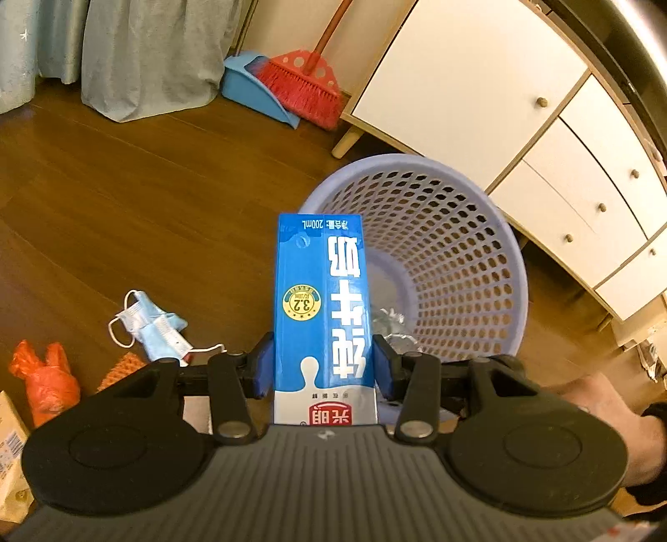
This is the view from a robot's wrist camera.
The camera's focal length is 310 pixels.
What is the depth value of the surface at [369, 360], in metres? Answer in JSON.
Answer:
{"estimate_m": 0.13}
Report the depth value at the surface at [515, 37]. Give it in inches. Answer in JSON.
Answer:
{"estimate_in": 16}
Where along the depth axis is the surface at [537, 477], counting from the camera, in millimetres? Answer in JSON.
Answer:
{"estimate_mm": 38}
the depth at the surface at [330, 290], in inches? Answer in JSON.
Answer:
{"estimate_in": 5}
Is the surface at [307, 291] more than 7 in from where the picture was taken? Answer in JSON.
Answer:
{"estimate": false}
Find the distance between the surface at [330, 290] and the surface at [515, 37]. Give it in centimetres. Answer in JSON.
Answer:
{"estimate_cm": 64}
